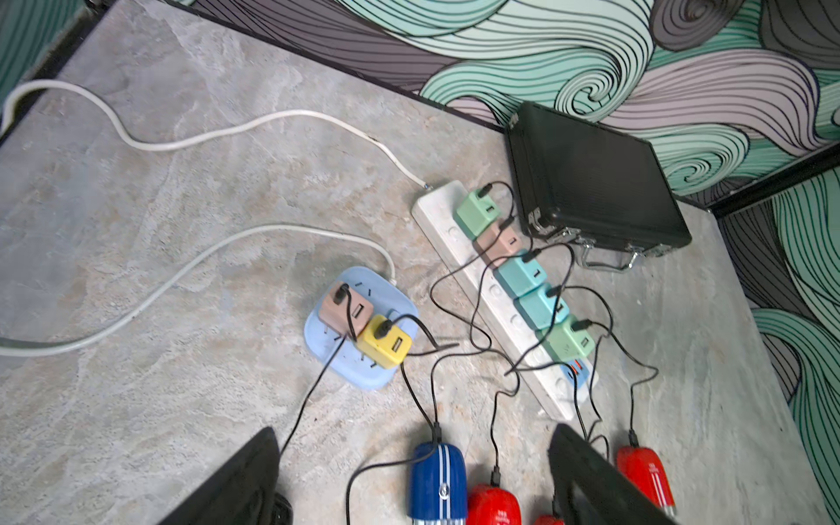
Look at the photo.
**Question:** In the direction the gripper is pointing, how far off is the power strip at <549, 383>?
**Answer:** about 7.1in

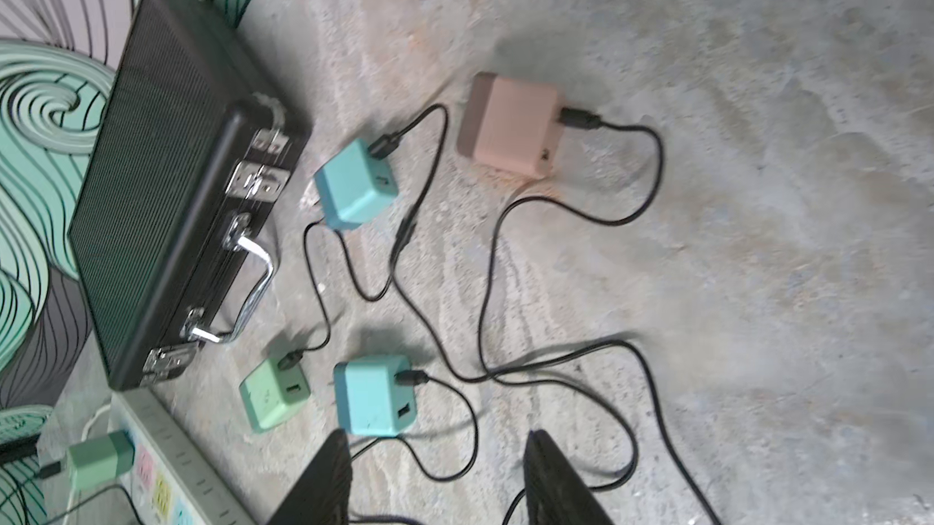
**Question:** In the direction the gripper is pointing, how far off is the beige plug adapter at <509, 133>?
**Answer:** about 4.8in

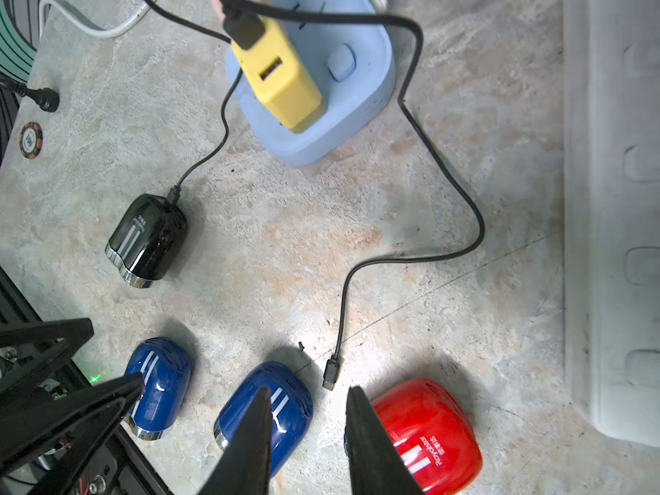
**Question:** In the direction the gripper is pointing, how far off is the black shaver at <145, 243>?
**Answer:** about 5.3in

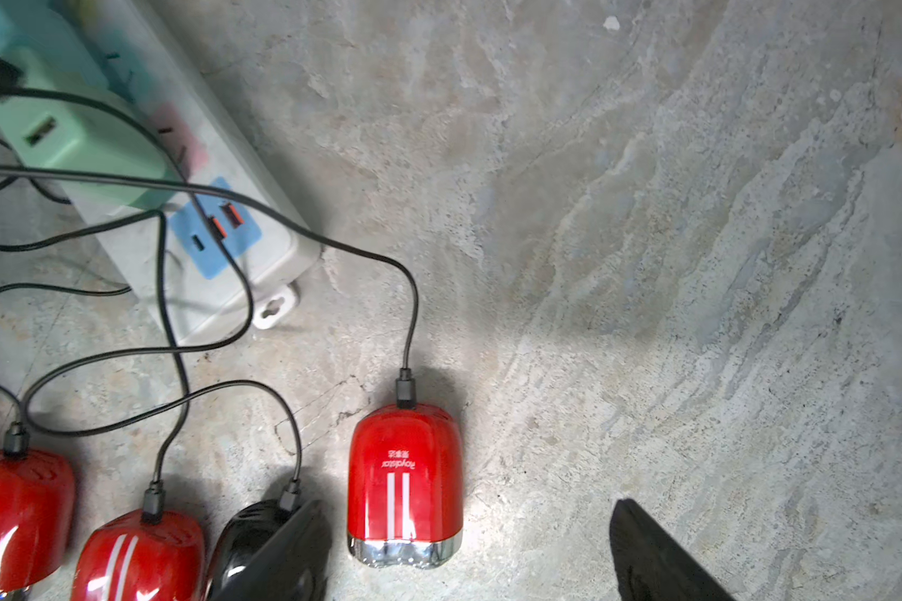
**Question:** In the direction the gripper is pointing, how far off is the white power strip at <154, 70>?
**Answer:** about 5.5in

